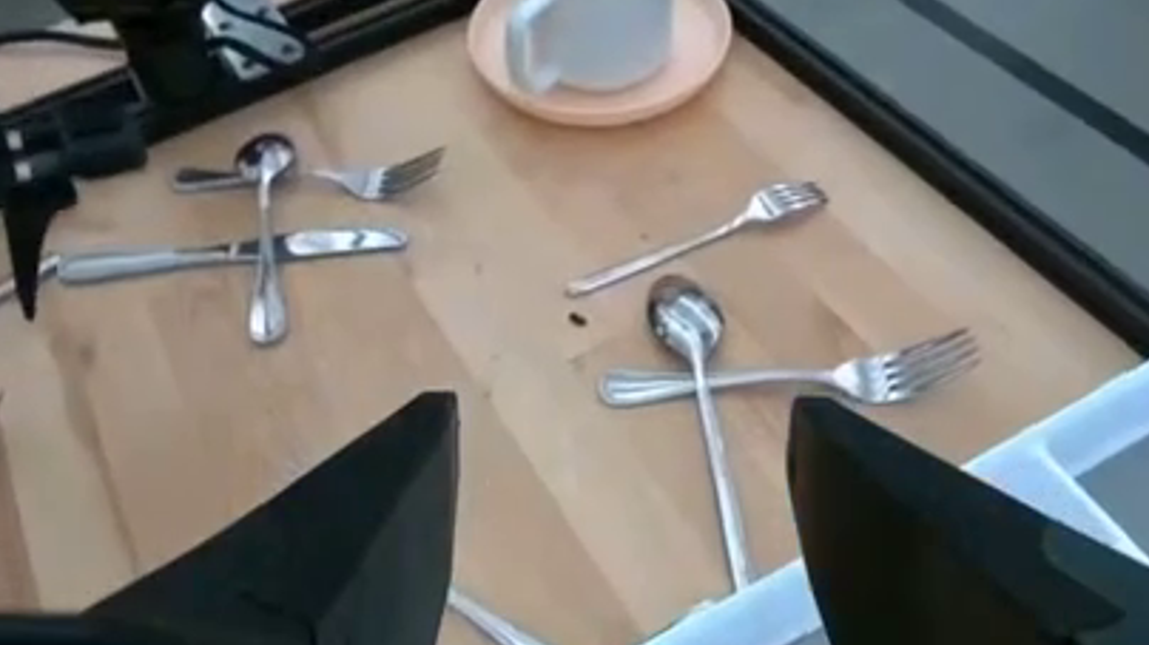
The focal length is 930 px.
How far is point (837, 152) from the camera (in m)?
0.585
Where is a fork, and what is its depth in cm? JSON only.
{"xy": [783, 200], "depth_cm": 55.6}
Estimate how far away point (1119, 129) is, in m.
1.755
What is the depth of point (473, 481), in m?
0.460
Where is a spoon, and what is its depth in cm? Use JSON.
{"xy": [683, 308], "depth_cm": 50.9}
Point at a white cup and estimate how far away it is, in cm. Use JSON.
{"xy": [587, 35], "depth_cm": 58.9}
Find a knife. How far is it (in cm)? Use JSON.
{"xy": [100, 265], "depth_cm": 56.3}
